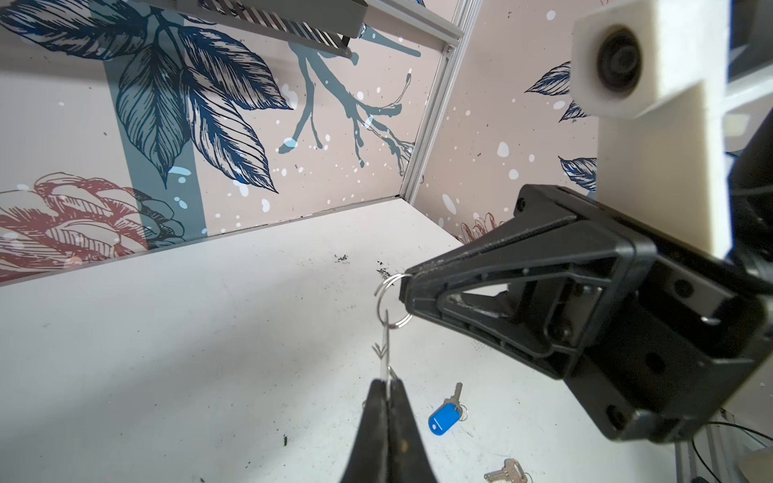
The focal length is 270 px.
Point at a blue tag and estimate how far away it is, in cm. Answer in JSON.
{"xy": [444, 418], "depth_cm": 34.8}
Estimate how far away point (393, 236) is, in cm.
66.1
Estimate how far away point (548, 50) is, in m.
0.56
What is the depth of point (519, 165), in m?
0.64
